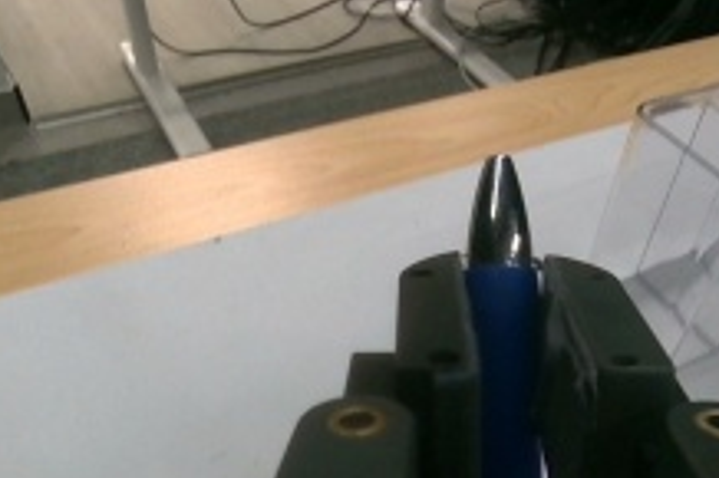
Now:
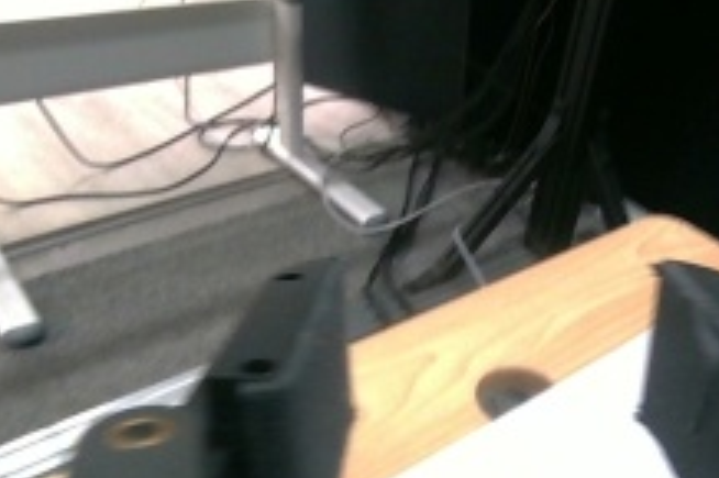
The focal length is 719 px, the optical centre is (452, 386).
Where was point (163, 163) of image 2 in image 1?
[312, 26]
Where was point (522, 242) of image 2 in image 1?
hidden
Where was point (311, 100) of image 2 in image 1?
out of view
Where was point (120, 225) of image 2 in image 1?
[275, 79]
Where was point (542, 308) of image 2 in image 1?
[698, 66]
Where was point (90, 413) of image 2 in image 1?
[256, 230]
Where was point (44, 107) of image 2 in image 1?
out of view
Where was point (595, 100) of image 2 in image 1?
out of view
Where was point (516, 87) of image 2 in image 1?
out of view
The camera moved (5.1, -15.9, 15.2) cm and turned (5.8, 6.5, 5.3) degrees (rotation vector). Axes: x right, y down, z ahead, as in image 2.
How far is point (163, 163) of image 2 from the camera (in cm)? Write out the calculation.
Match in image 1: (312, 26)
Lens distortion: small
Without the rotation = (312, 26) rotated by (-5.8, -6.5, -5.3) degrees = (204, 121)
Parallax in y = 121 - 163 = -42 px
Pixels from centre = 121 - 386 = -265 px
Depth = (focal length × move down - pixels from centre × move ahead) / parallax = (719 × (-15.9) - (-265) × 15.2) / (-42) = (-11432.1 - (-4028)) / (-42) = -7404.1 / (-42) = 176.3 cm
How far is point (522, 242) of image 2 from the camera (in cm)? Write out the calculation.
Match in image 1: hidden, so can't triangulate
Depth ≈ 165.1 cm
